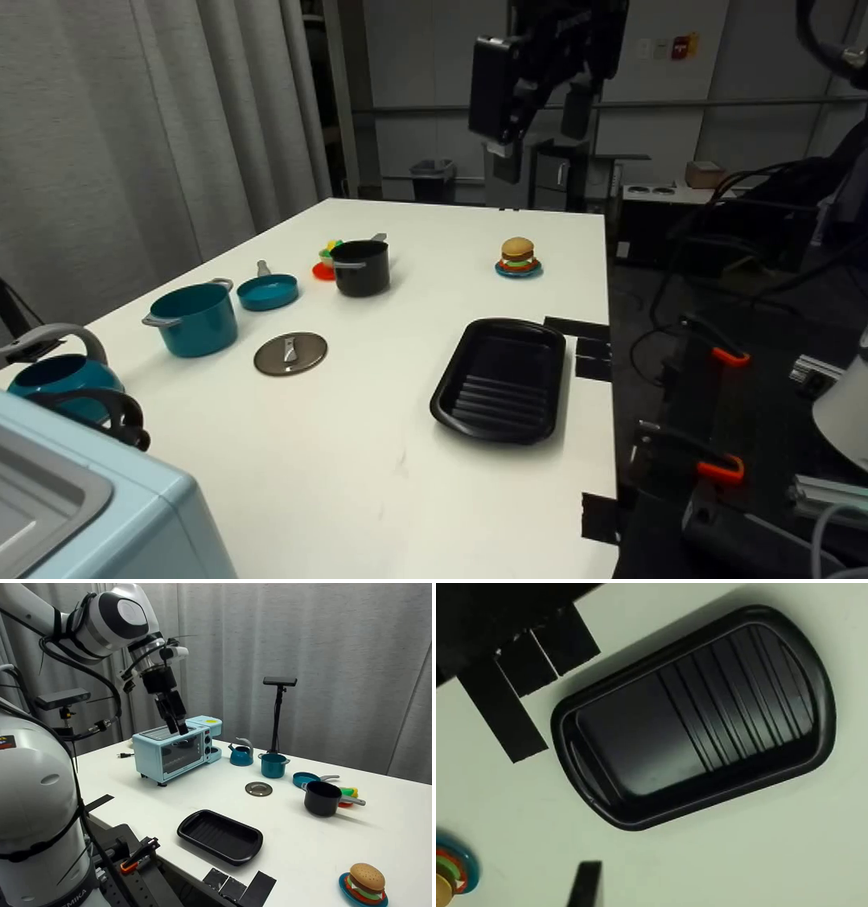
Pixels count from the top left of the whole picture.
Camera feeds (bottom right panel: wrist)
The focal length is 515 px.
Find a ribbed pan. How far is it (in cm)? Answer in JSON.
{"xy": [692, 719], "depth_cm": 48.3}
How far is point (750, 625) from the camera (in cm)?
42.3
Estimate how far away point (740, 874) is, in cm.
56.8
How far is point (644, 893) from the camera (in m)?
0.62
